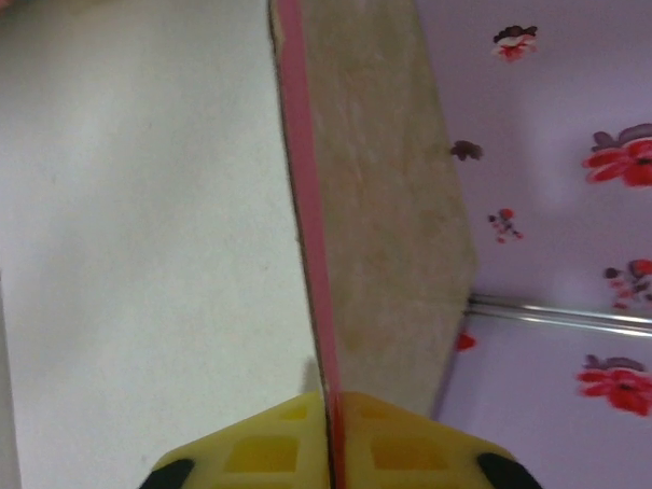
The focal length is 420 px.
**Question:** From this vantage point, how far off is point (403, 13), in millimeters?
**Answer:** It's about 439 mm away.

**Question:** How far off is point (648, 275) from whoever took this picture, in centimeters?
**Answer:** Point (648, 275) sits about 57.1 cm away.

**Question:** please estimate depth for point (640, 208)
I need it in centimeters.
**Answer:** Roughly 50.9 cm.

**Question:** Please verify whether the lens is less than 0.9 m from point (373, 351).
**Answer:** yes

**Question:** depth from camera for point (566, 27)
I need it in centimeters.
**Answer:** It's about 41.4 cm away.

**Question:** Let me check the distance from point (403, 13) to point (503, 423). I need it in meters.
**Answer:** It's about 0.564 m.

